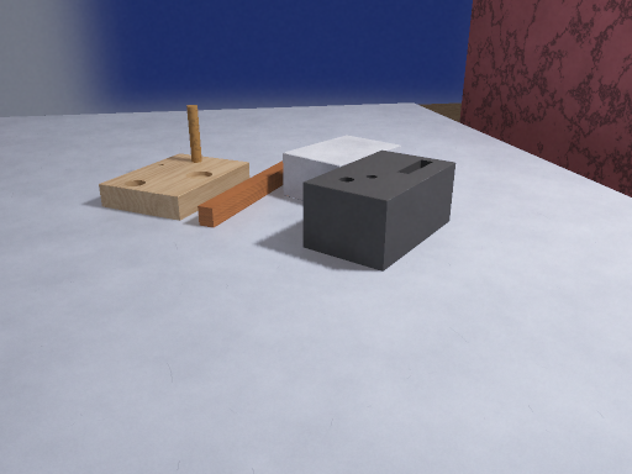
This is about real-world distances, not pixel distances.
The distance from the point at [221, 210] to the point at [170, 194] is 2.1 in.
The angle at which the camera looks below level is 23°.
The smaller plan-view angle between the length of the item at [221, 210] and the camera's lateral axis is 66°.
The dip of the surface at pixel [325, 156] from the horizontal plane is 2°.
